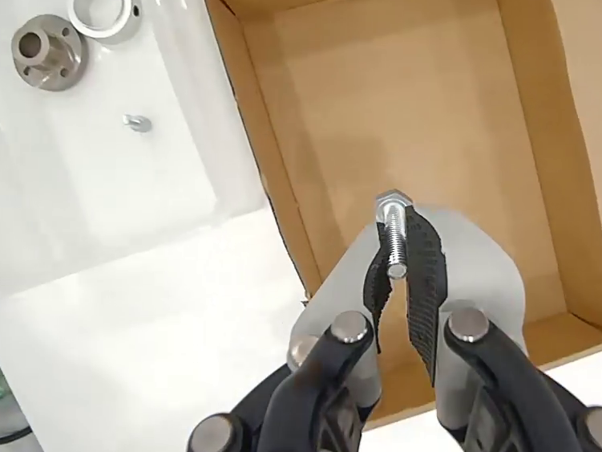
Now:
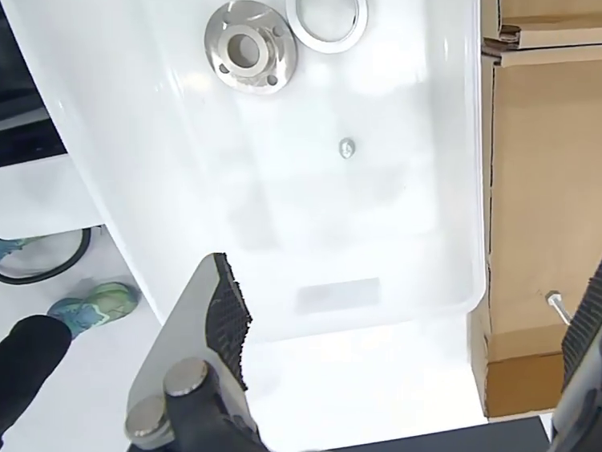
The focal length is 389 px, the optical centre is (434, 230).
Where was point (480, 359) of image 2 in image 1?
hidden
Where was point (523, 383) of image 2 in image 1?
[406, 384]
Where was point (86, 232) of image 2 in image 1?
hidden
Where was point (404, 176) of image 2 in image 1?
[203, 146]
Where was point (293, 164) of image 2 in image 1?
[95, 154]
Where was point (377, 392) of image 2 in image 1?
hidden
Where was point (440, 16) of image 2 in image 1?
out of view
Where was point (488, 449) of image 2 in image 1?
out of view
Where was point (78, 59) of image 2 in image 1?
out of view
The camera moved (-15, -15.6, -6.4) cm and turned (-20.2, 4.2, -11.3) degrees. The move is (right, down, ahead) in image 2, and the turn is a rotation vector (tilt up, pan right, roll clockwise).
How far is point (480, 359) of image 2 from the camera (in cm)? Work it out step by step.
Same point in image 1: hidden, so can't triangulate
Estimated depth ≈ 35.4 cm
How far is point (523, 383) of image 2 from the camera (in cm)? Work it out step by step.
Same point in image 1: (406, 384)
Lens distortion: small
With the camera's turn undone = (406, 384) rotated by (20.2, -4.2, 11.3) degrees = (365, 230)
Shift in x = 365 - 523 = -158 px
Pixels from centre = 365 - 434 = -69 px
Depth = (focal length × move right - pixels from centre × move ahead) / shift = (389 × (-15) - (-69) × (-6.4)) / (-158) = (-5835 - 441.6) / (-158) = -6276.6 / (-158) = 39.7 cm
